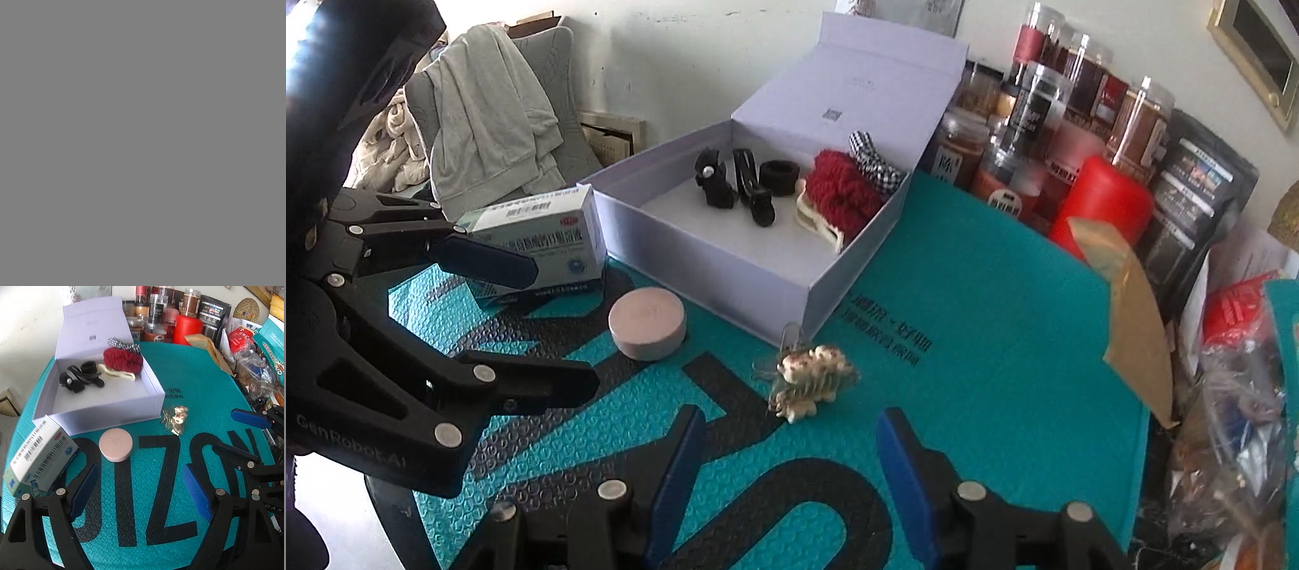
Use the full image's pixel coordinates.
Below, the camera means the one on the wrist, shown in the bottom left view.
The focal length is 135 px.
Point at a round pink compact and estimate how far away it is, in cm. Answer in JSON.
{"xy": [116, 444], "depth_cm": 19.6}
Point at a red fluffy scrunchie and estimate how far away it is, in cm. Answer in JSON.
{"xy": [122, 360], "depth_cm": 26.4}
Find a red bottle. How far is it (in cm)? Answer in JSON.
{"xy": [188, 331], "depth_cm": 36.1}
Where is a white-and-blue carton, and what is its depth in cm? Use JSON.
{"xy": [42, 454], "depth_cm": 13.0}
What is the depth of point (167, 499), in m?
0.17
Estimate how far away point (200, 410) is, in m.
0.28
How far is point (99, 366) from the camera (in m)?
0.32
